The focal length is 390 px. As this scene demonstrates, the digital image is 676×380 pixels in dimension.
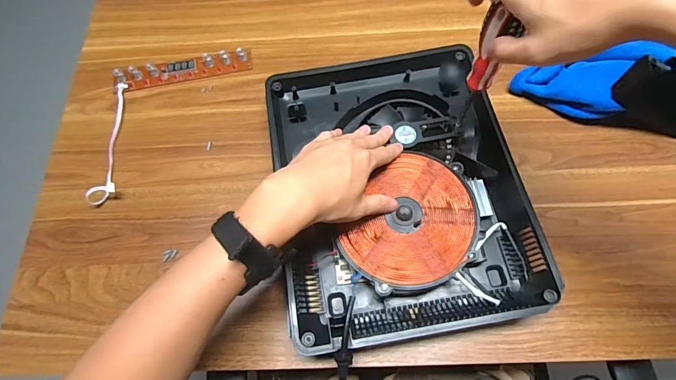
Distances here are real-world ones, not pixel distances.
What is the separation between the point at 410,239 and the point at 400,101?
0.191 m

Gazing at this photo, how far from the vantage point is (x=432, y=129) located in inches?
19.71

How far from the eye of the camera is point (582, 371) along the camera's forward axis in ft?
2.120

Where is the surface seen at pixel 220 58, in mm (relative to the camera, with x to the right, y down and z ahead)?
(-176, -196, 579)

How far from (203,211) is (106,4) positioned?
0.417m

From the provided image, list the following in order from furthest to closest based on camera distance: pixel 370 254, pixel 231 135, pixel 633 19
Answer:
pixel 231 135, pixel 370 254, pixel 633 19

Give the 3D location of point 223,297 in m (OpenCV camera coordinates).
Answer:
(-0.089, 0.084, 0.302)

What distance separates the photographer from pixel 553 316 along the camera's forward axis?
1.407 feet

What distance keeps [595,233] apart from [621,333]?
0.110 m

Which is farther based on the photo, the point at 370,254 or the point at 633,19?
the point at 370,254

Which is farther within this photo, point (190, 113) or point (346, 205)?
point (190, 113)

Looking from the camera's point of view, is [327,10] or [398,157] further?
[327,10]

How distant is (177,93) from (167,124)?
2.07 inches

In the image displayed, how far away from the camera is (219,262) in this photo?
30.6 centimetres

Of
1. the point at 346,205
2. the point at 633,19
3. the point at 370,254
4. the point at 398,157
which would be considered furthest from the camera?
the point at 398,157

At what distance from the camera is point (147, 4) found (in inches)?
25.01

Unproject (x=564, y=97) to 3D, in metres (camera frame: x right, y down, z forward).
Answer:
(0.296, -0.121, 0.507)

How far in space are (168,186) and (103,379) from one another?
28.5 centimetres

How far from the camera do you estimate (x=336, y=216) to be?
1.198 feet

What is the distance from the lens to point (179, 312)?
28.1 centimetres

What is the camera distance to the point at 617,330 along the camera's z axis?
16.48 inches

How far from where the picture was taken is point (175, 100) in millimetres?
560

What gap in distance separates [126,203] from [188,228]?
0.092m
